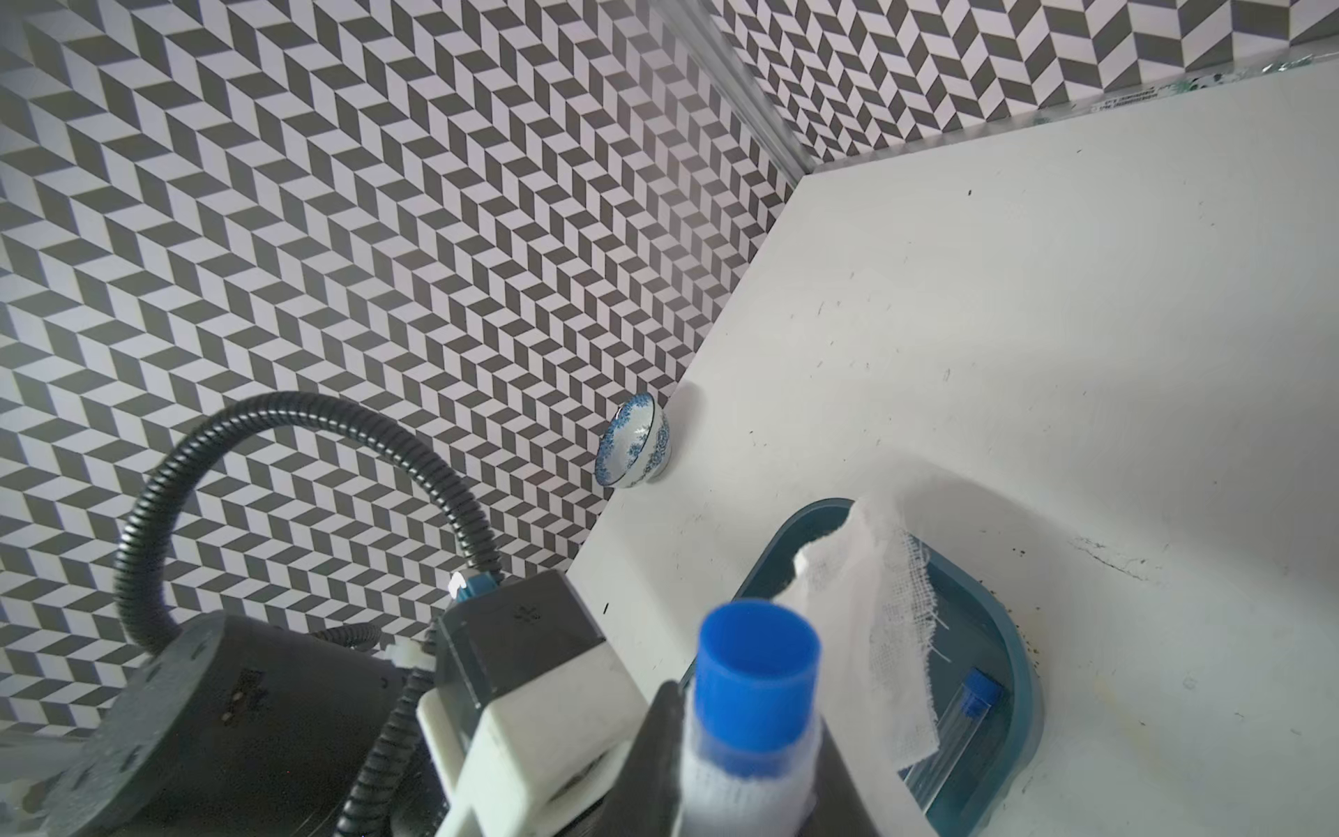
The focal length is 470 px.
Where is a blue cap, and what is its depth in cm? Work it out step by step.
Pixel: (755, 675)
Endpoints: (696, 670), (815, 682)
Size in pixels = √((815 − 696)² + (682 − 670)²) = 120 px
Real size ≈ 1.6 cm
Distance = focal length × real size ÷ size in pixels = 470 × 1.6 ÷ 120 = 6.3 cm
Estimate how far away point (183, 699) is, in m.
0.128
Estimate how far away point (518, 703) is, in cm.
9.8
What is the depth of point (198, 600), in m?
0.501
